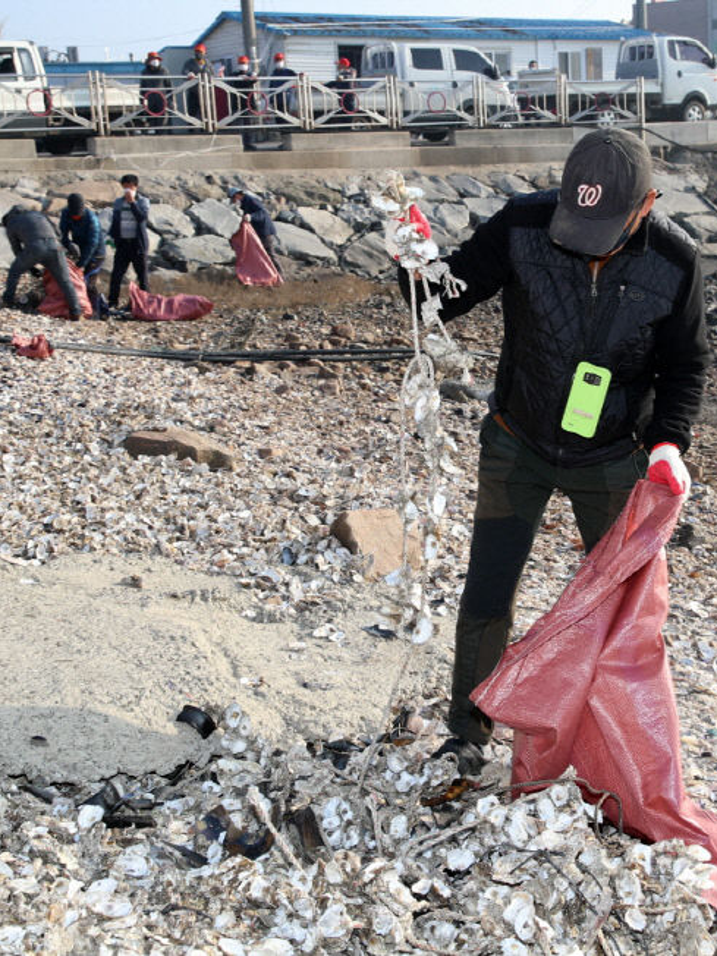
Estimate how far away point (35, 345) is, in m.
8.438
